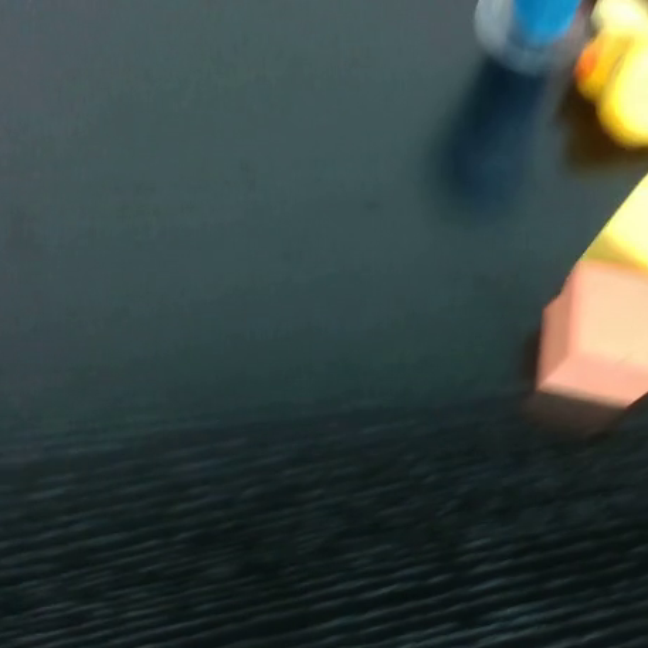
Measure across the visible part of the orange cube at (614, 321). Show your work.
True size ≈ 4.9 cm
Endpoints: (599, 403), (624, 268)
Size in the image = √((624 - 599)² + (403 - 268)²) = 137 px
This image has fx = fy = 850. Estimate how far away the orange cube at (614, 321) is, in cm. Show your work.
Depth = focal length · true size / size in the image = 850 · 4.9 / 137 = 30.4 cm
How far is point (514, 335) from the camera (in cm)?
31.5
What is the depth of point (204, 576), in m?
0.264
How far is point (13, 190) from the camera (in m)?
0.303
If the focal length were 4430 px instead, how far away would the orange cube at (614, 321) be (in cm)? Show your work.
Depth = focal length · true size / size in the image = 4430 · 4.9 / 137 = 158.4 cm
